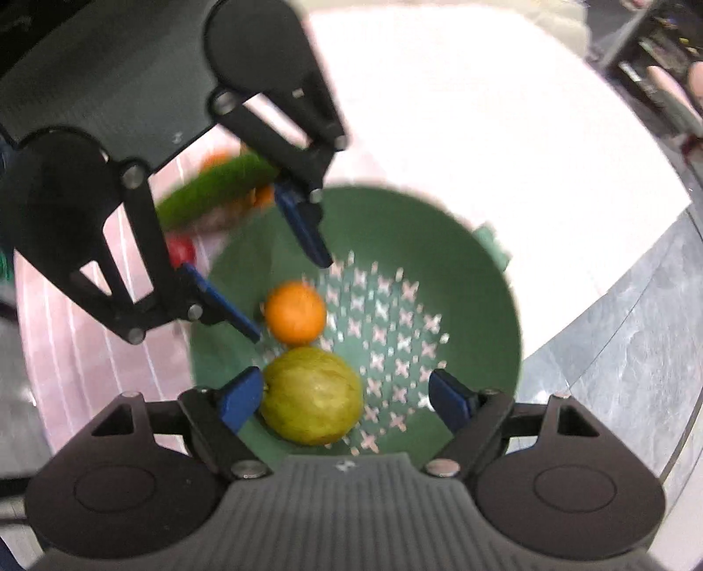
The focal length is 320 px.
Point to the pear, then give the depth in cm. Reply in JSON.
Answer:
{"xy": [312, 395], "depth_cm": 20.1}

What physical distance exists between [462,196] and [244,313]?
251mm

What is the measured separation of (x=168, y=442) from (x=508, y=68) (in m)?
0.726

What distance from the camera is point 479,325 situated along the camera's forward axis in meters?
0.228

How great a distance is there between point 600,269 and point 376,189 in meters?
0.316

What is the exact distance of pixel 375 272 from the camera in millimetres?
285

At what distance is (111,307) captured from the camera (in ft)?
0.360

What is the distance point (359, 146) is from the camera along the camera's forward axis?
339 millimetres

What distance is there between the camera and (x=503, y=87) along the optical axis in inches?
16.51

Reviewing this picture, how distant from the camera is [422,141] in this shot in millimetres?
351

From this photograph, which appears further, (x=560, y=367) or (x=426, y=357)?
(x=560, y=367)

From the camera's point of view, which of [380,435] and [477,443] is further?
[380,435]

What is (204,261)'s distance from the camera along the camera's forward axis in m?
0.281

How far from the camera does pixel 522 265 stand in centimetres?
31.0

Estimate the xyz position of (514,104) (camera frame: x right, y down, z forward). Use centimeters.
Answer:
(26.2, -30.0, 40.6)

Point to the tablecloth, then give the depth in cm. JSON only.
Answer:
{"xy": [462, 132], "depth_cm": 36.5}

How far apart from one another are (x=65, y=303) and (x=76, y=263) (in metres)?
0.264

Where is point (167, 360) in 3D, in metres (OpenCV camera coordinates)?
(-0.155, 0.055, 0.251)

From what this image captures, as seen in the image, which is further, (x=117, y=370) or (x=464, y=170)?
(x=464, y=170)
